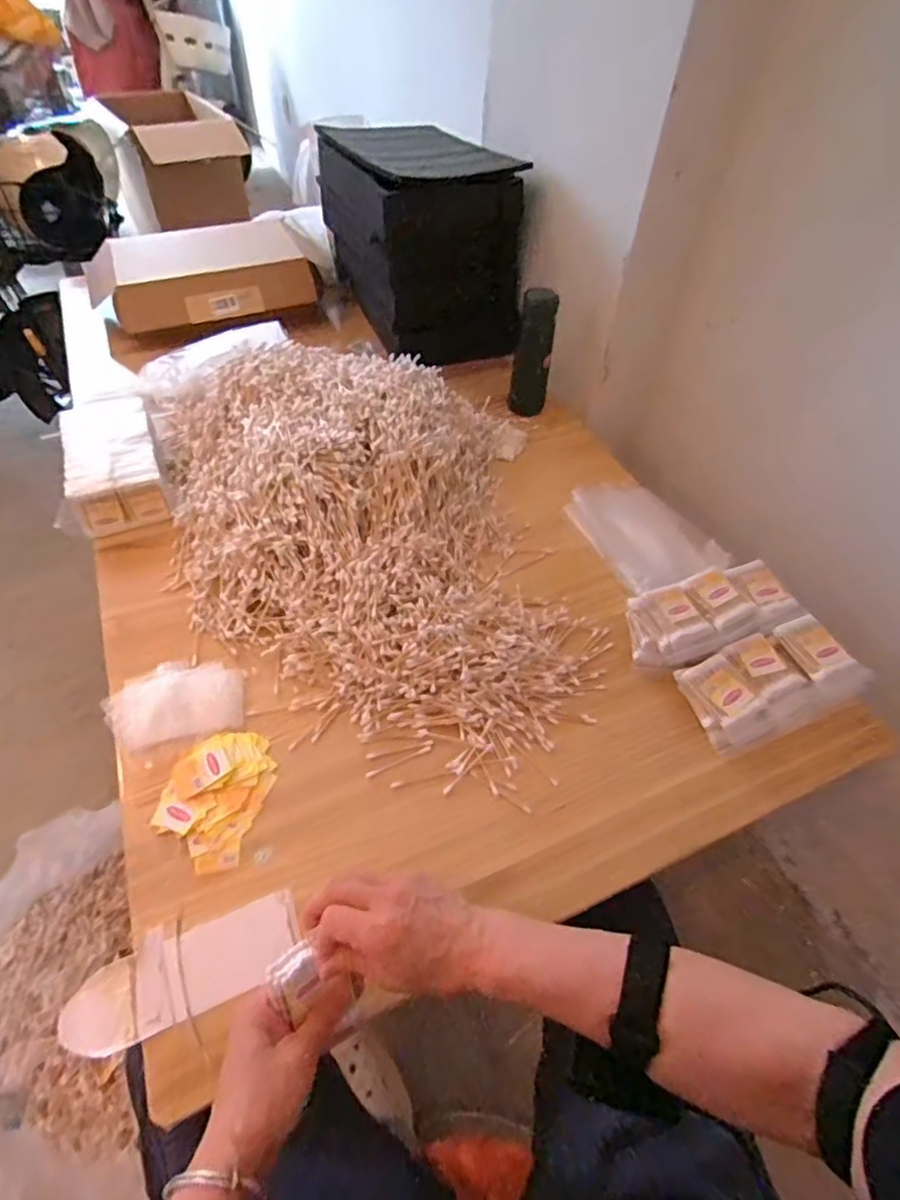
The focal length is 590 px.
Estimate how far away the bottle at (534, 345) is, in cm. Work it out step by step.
Edge pixels: (541, 287), (523, 417)
Physical size ≈ 19.9 cm
Size in pixels = sqrt((541 - 523)^2 + (417 - 287)^2) = 131 px
Depth = focal length * physical size / size in pixels = 590 * 19.9 / 131 = 89.6 cm
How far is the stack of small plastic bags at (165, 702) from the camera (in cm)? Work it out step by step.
Edge pixels: (105, 719), (244, 685)
Physical size ≈ 15.0 cm
Size in pixels = sqrt((244 - 105)^2 + (719 - 685)^2) = 143 px
Depth = focal length * physical size / size in pixels = 590 * 15.0 / 143 = 61.9 cm
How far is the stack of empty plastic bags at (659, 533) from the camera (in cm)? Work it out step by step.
Edge pixels: (567, 507), (731, 564)
Physical size ≈ 22.2 cm
Size in pixels = sqrt((731 - 567)^2 + (564 - 507)^2) = 174 px
Depth = focal length * physical size / size in pixels = 590 * 22.2 / 174 = 75.3 cm
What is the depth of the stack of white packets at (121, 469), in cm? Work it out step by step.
Edge pixels: (93, 403), (125, 535)
Physical size ≈ 18.4 cm
Size in pixels = sqrt((125 - 93)^2 + (535 - 403)^2) = 136 px
Depth = focal length * physical size / size in pixels = 590 * 18.4 / 136 = 79.8 cm
